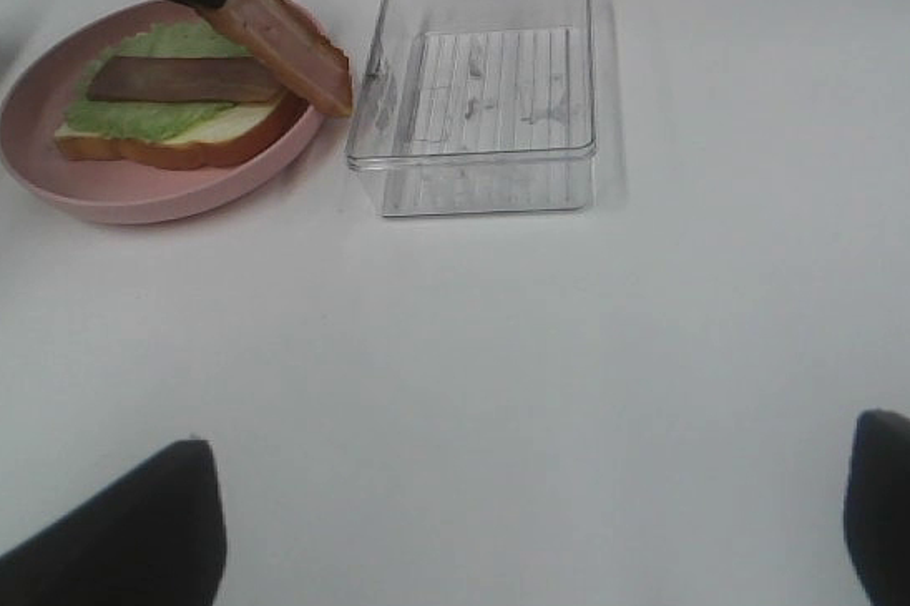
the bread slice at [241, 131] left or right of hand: Left
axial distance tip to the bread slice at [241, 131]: 38.6 cm
